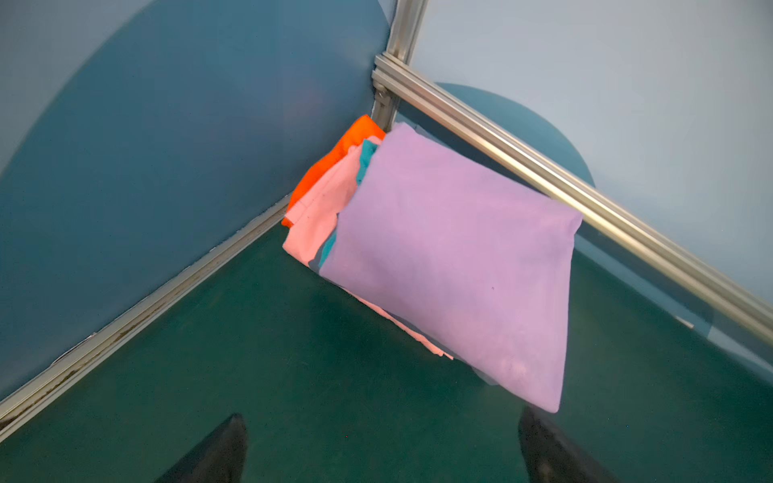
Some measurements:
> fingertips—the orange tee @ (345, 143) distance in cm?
About 29.1 cm.
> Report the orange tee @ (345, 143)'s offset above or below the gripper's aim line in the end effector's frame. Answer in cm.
4.5 cm up.
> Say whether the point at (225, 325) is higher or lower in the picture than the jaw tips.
Higher.
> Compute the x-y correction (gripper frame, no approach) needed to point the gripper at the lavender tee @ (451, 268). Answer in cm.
5.6 cm right and 2.2 cm down.
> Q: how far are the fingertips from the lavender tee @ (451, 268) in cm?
About 13.6 cm.
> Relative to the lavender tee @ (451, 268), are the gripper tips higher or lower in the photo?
Lower.
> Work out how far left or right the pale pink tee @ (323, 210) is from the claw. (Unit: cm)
6.0 cm left.
